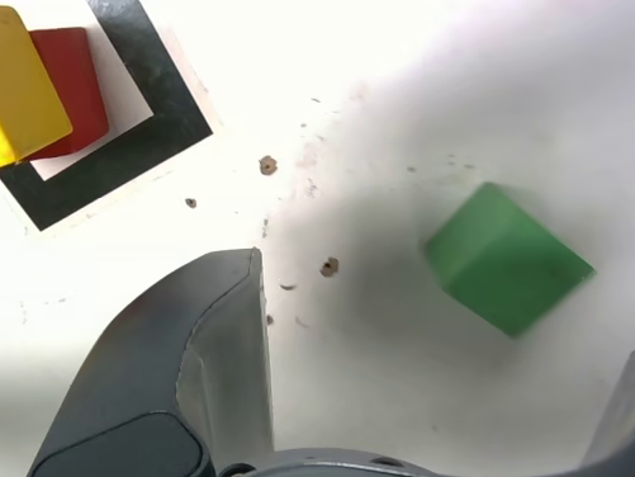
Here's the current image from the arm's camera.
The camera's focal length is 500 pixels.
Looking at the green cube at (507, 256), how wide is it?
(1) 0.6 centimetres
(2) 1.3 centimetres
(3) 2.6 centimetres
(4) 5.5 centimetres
(4)
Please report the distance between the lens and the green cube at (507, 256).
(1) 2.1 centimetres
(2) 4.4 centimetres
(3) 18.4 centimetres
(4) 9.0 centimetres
(3)
